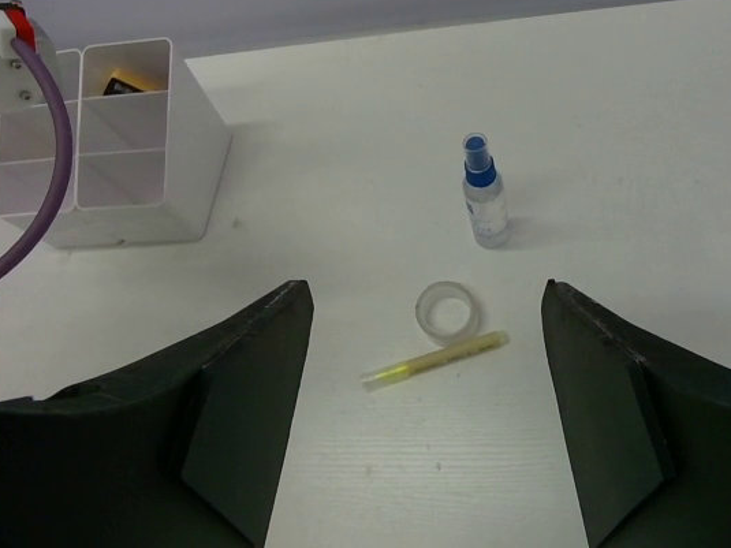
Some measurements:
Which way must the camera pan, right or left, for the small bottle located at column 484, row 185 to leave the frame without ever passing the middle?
left
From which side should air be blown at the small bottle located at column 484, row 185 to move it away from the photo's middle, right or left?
left
